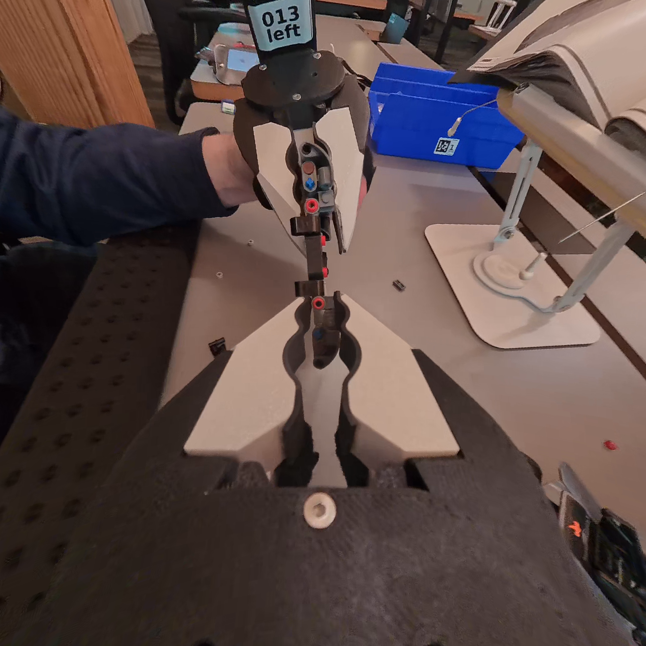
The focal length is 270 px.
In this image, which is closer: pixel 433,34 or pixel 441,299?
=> pixel 441,299
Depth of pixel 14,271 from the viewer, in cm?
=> 38
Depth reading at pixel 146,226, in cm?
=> 32
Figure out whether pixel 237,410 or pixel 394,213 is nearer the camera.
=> pixel 237,410
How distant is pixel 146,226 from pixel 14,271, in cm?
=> 24
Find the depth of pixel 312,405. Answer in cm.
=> 25
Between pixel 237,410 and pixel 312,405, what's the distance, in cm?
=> 19
